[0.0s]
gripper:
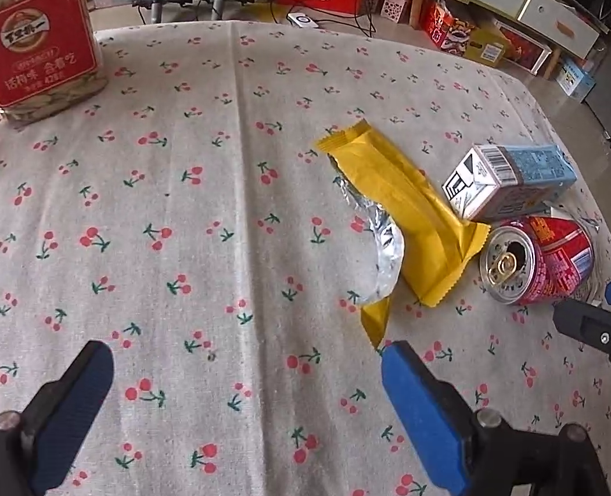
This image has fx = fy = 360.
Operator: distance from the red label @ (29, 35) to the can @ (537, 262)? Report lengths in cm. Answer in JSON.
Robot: {"estimate_cm": 33.1}
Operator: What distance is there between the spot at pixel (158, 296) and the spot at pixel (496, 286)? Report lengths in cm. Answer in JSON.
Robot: {"estimate_cm": 19.8}
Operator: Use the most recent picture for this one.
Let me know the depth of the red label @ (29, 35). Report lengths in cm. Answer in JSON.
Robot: {"estimate_cm": 14.0}
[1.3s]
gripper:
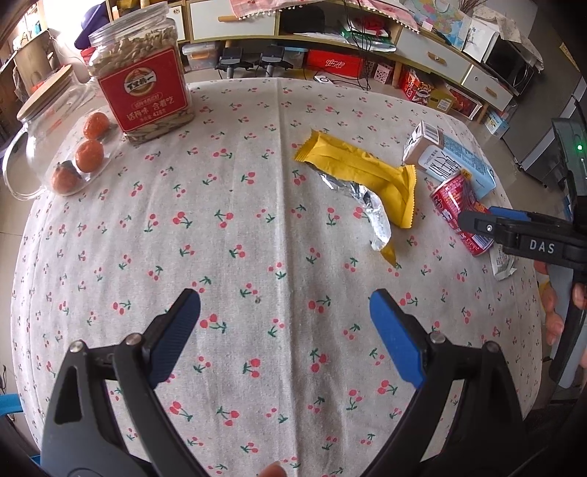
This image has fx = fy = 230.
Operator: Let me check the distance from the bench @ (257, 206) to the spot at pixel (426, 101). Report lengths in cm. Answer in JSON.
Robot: {"estimate_cm": 121.4}
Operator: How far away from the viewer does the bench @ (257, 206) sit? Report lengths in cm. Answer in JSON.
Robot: {"estimate_cm": 18.1}
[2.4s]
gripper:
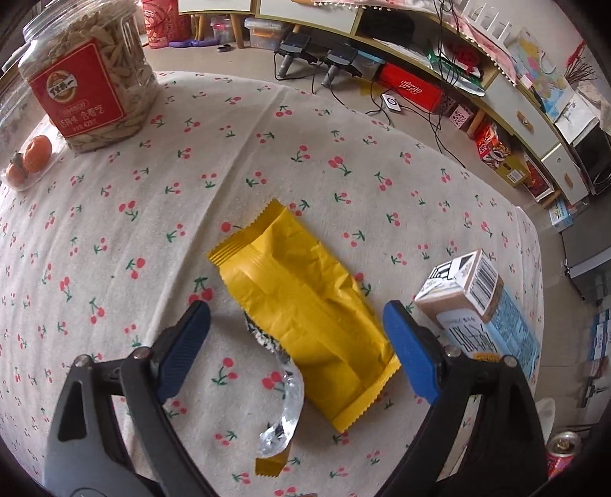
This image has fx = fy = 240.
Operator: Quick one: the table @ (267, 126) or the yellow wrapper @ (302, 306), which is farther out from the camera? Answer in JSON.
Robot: {"estimate": "table"}
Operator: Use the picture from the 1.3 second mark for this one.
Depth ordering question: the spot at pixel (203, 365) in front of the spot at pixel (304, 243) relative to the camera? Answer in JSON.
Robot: {"estimate": true}
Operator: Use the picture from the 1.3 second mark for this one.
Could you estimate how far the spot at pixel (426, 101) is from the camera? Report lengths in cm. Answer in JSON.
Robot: {"estimate_cm": 86.0}
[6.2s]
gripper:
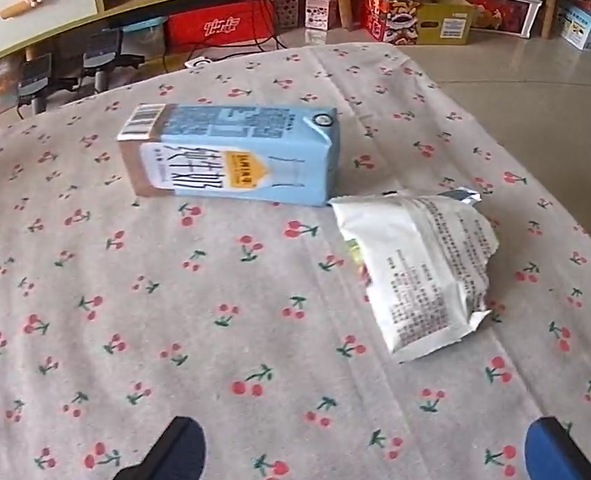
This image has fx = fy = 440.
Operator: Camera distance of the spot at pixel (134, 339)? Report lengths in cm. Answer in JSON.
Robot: {"estimate_cm": 19.8}
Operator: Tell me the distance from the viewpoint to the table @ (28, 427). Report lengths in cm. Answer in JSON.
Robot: {"estimate_cm": 16.8}
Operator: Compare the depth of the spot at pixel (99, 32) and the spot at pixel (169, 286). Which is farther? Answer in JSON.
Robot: {"estimate": "spot at pixel (99, 32)"}
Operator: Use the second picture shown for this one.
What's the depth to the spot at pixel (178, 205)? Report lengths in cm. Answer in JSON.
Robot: {"estimate_cm": 17.6}
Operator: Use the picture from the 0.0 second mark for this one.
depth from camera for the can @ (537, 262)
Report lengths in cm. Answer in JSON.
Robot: {"estimate_cm": 17.6}
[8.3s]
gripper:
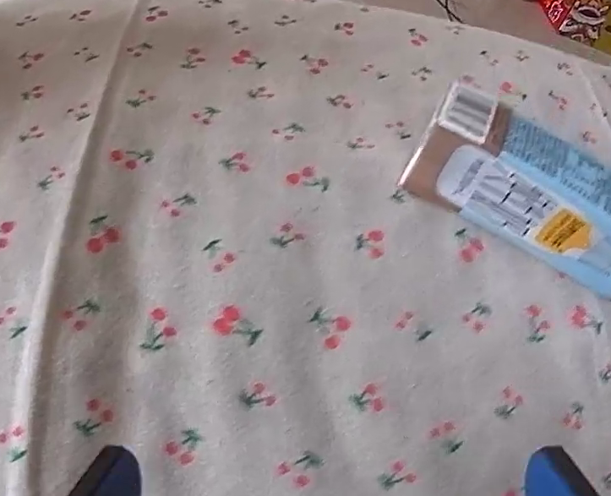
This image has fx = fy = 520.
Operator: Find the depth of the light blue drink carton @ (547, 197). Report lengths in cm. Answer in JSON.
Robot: {"estimate_cm": 19.4}
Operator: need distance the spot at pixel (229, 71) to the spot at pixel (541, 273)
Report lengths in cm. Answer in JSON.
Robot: {"estimate_cm": 18.3}
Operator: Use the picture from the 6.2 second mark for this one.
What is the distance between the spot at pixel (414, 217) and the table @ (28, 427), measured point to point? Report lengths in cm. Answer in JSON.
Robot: {"estimate_cm": 21.8}
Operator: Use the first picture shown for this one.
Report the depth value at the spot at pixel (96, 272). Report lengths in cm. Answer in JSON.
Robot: {"estimate_cm": 15.9}
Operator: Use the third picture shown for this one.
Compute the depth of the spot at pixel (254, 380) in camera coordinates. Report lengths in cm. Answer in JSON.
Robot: {"estimate_cm": 10.9}
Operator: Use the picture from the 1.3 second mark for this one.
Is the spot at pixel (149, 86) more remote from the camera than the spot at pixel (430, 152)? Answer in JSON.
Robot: {"estimate": false}
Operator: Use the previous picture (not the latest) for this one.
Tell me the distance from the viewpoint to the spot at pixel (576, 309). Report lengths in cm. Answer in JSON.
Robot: {"estimate_cm": 20.1}
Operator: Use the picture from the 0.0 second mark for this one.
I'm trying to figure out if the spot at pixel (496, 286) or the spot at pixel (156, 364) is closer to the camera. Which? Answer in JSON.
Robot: {"estimate": "spot at pixel (156, 364)"}
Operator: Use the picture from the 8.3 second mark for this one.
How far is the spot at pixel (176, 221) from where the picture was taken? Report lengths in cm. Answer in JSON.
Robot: {"estimate_cm": 20.7}
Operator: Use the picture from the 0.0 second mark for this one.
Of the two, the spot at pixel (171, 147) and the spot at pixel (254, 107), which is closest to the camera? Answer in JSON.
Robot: {"estimate": "spot at pixel (171, 147)"}
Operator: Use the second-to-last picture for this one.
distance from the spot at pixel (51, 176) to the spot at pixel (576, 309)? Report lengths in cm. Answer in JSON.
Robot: {"estimate_cm": 35.2}
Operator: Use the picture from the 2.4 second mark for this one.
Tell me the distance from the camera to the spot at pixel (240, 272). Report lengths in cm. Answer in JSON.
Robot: {"estimate_cm": 11.4}
